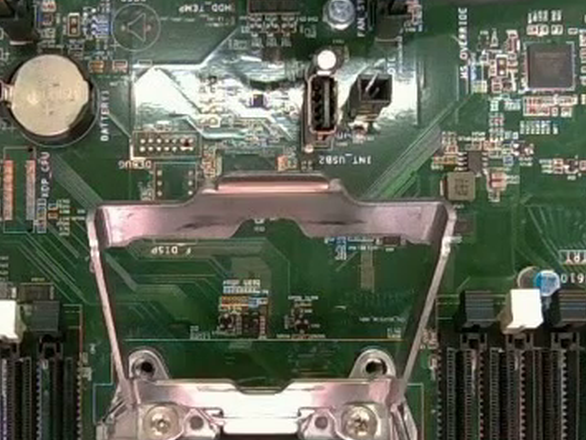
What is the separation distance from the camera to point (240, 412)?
0.490 feet

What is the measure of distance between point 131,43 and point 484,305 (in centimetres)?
10.5

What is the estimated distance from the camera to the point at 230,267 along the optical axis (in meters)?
0.160

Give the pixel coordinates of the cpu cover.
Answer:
(272,197)

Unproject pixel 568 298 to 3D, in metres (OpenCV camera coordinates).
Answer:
(0.059, 0.017, 0.147)

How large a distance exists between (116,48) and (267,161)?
4.7 cm

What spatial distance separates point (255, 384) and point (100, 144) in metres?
0.071

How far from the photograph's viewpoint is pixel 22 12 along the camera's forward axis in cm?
15.5

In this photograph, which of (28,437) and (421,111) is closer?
(28,437)

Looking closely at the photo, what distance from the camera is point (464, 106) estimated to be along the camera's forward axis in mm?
170

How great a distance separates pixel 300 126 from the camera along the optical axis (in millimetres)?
166

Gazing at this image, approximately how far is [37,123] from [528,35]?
12.3 cm

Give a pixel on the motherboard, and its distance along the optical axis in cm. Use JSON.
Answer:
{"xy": [191, 71], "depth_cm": 16.6}

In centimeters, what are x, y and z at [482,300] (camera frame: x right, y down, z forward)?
(4.1, 1.8, 14.5)

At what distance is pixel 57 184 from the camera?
15.9 centimetres

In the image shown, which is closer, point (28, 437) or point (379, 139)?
point (28, 437)

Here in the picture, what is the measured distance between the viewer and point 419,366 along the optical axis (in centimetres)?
16.0

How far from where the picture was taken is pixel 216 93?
166 millimetres
